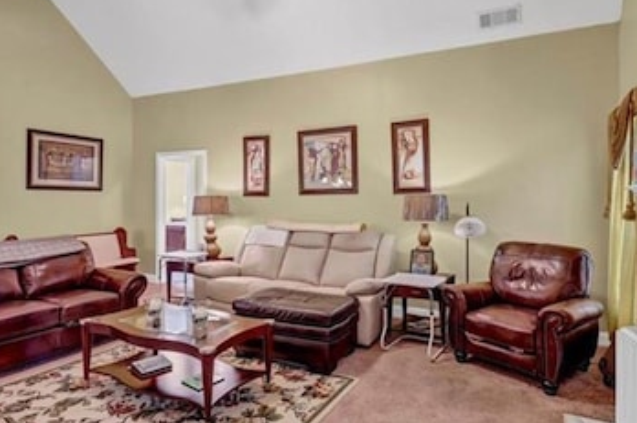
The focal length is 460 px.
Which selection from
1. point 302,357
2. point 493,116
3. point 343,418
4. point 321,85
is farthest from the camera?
point 321,85

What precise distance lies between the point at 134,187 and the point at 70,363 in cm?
400

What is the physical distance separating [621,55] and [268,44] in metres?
3.66

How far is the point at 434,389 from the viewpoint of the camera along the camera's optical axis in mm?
3202

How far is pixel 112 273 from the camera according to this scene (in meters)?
4.51

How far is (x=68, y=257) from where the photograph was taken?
442 cm

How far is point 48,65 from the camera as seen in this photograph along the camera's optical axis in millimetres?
6061

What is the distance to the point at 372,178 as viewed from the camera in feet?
17.1

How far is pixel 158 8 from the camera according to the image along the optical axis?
5.50 meters

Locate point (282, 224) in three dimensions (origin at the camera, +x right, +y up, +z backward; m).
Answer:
(-0.41, -0.14, -5.49)

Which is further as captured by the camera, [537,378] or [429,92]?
[429,92]

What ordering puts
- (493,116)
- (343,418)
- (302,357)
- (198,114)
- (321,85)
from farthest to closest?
(198,114) > (321,85) > (493,116) > (302,357) > (343,418)

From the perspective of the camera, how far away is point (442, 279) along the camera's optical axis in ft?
13.5

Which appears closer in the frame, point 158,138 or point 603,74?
point 603,74

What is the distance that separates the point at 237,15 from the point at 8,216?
374 cm

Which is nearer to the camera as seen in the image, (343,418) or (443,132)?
(343,418)

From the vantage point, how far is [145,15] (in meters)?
5.67

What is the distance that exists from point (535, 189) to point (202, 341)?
3319 millimetres

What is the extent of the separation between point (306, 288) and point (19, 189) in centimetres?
405

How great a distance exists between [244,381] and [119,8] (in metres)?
4.95

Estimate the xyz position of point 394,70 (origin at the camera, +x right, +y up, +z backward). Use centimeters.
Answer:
(86, 158, -502)

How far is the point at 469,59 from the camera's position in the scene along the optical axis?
460cm

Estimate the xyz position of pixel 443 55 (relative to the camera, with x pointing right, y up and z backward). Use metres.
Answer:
(1.33, 1.65, -4.73)
